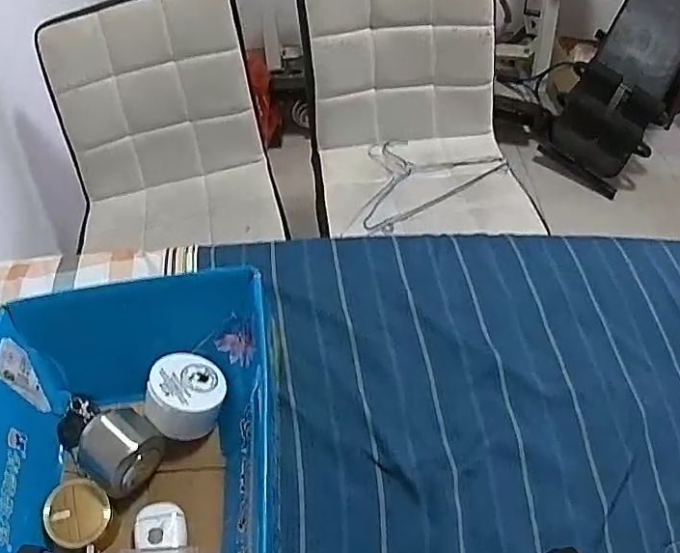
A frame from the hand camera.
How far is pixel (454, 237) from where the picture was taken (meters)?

0.667m

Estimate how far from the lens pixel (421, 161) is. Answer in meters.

1.251m

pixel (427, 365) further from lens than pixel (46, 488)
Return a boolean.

true

